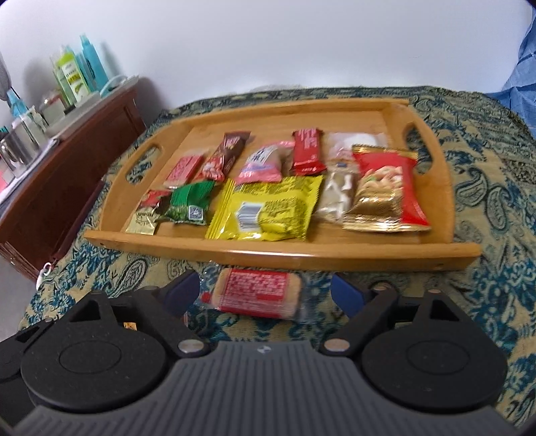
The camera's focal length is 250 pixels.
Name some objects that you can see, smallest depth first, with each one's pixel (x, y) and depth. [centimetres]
- red wrapped snack: [385, 200], 16.1 cm
- wooden tray: [328, 247], 16.1 cm
- red gold snack bag: [275, 294], 17.0 cm
- yellow snack packet: [283, 210], 19.3 cm
- green candy wrapper: [189, 204], 21.7 cm
- red wrapped snack: [265, 164], 23.0 cm
- red wrapped snack: [307, 161], 23.4 cm
- clear snack packet: [340, 146], 24.2 cm
- brown candy wrapper: [153, 204], 24.8 cm
- red candy packet: [152, 198], 25.5 cm
- red wrapped snack: [216, 168], 26.2 cm
- red wrapped snack: [186, 166], 29.6 cm

